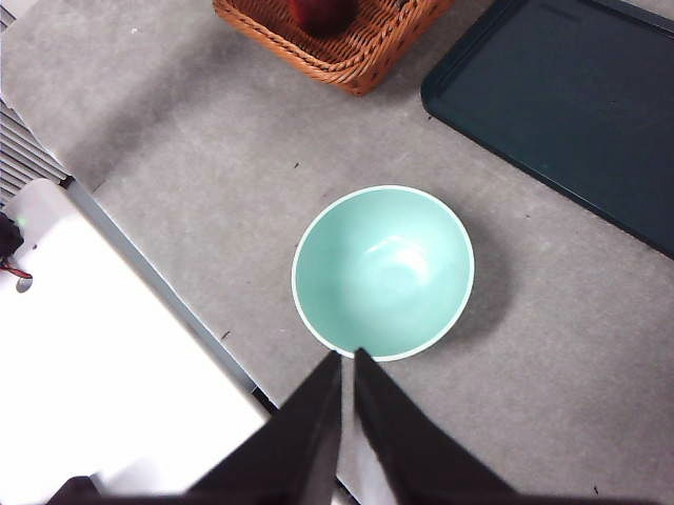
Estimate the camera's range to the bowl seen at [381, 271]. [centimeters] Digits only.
36.0
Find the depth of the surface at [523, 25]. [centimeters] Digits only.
40.2
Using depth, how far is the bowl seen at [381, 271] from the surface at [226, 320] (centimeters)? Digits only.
13.2
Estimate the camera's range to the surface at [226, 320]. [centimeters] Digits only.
38.4
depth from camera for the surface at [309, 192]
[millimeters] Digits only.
407
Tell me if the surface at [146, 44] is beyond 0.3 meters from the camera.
Yes
